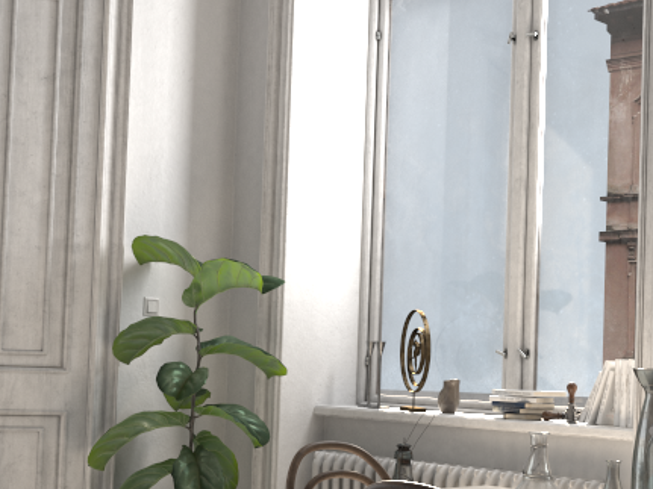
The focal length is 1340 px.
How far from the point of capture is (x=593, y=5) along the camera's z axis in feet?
17.5

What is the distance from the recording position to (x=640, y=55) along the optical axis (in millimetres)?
5160

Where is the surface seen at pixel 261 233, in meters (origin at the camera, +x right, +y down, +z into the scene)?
(-0.28, -0.05, 5.85)

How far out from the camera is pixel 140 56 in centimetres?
575

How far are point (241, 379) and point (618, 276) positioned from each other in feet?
5.78

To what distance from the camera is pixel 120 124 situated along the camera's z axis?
18.5 ft

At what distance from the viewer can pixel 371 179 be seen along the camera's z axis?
20.1ft

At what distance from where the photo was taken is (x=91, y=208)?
5.58 m

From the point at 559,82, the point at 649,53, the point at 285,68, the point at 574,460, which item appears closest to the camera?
the point at 649,53

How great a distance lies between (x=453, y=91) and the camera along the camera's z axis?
19.2ft

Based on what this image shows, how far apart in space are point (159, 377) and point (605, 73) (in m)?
2.10

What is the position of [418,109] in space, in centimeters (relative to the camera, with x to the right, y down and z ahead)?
(41, -60, 599)

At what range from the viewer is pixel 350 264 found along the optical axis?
606 cm

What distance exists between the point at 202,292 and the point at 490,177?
1302mm

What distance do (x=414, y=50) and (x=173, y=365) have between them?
1.84 metres

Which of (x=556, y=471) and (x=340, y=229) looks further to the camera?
(x=340, y=229)

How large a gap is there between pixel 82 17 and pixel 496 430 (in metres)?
2.39

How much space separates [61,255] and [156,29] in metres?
1.07

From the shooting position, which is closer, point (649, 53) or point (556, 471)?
point (649, 53)

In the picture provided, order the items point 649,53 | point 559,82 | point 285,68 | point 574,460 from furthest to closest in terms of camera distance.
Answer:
point 285,68
point 559,82
point 574,460
point 649,53

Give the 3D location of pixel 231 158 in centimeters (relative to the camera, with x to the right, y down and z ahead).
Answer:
(-43, -39, 608)

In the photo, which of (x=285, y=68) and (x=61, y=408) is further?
(x=285, y=68)

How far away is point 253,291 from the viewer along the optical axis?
19.4 ft
